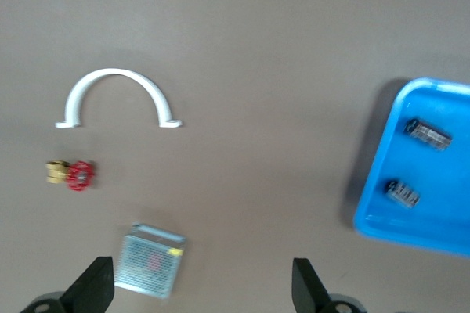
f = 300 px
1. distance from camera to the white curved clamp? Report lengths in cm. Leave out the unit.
48.4
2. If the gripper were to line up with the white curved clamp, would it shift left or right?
left
